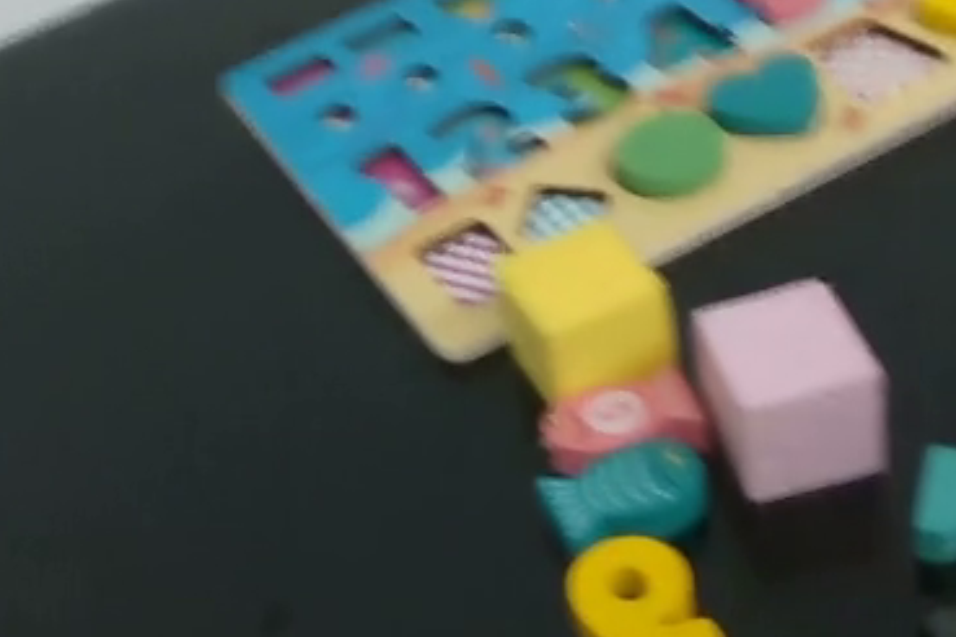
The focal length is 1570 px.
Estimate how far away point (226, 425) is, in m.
0.454
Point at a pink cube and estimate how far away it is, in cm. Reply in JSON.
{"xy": [791, 387], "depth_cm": 37.5}
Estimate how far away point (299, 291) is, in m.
0.490
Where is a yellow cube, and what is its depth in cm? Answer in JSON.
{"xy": [584, 312], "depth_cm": 41.1}
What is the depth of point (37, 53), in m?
0.624
